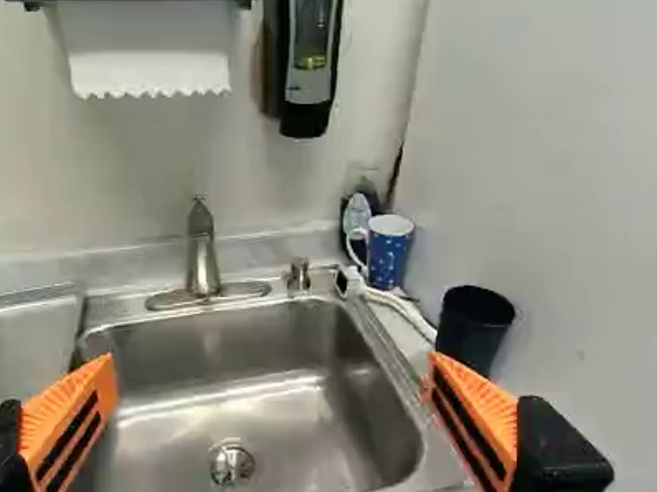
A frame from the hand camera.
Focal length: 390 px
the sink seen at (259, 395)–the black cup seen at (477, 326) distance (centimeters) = 49.3
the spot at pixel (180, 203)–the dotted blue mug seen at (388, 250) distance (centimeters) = 43.3
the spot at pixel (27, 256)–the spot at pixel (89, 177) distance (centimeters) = 21.4
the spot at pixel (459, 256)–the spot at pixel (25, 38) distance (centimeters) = 77.8
